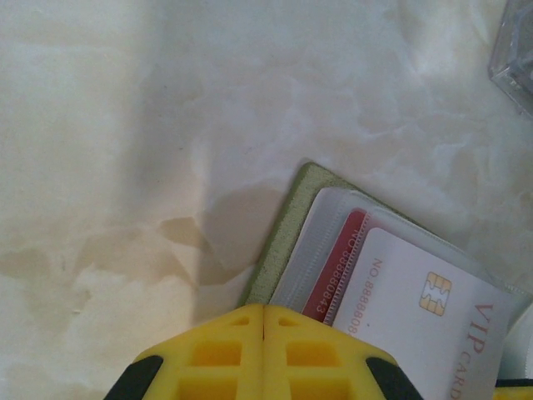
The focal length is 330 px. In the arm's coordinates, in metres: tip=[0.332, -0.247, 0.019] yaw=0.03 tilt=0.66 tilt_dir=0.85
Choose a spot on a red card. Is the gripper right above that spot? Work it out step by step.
Red card: pixel (319, 302)
Where the gripper would land: (254, 316)
Gap right in the image ≈ 0.013 m
Gap up in the image ≈ 0.007 m
Image right, in the arm's axes = (cos(yaw), sin(yaw)) = (cos(0.03), sin(0.03)) = (1.000, 0.030)
Image up, in the arm's axes = (-sin(yaw), cos(yaw)) = (-0.030, 1.000)
Move = gap right * image right + gap up * image up = 0.013 * (1.000, 0.030) + 0.007 * (-0.030, 1.000) = (0.013, 0.007) m
Goal = tip + move = (0.332, -0.247) + (0.013, 0.007) = (0.345, -0.240) m
Length of the move = sqrt(0.013^2 + 0.007^2) = 0.015 m
Lined up (within 0.02 m)? 0.015 < 0.02, so yes
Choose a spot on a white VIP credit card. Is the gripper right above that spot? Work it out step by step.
White VIP credit card: pixel (410, 303)
Where the gripper would land: (254, 316)
Gap right in the image ≈ 0.041 m
Gap up in the image ≈ 0.004 m
Image right, in the arm's axes = (cos(yaw), sin(yaw)) = (cos(0.03), sin(0.03)) = (1.000, 0.030)
Image up, in the arm's axes = (-sin(yaw), cos(yaw)) = (-0.030, 1.000)
Move = gap right * image right + gap up * image up = 0.041 * (1.000, 0.030) + 0.004 * (-0.030, 1.000) = (0.041, 0.005) m
Goal = tip + move = (0.332, -0.247) + (0.041, 0.005) = (0.373, -0.242) m
Length of the move = sqrt(0.041^2 + 0.005^2) = 0.041 m
Lined up (within 0.02 m)? 0.041 >= 0.02, so no
